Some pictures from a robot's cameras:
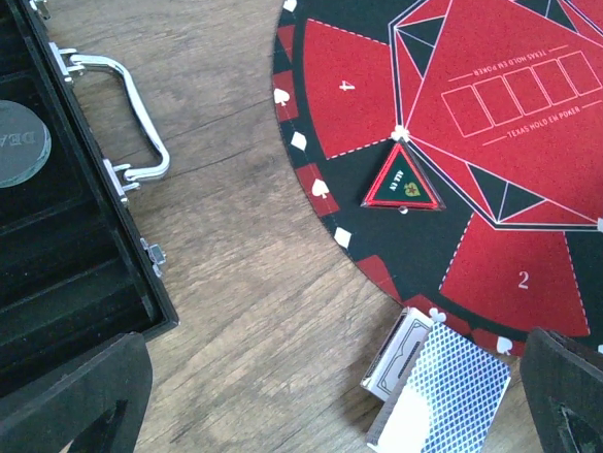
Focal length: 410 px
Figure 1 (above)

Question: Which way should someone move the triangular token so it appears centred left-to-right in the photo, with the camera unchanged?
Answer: left

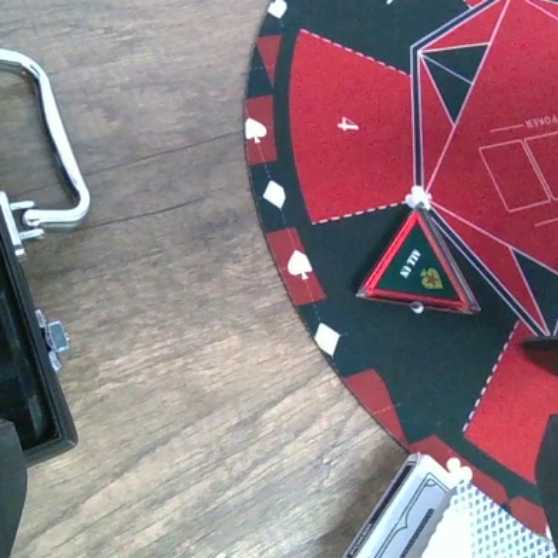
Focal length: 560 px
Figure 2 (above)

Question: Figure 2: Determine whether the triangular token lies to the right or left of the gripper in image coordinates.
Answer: right

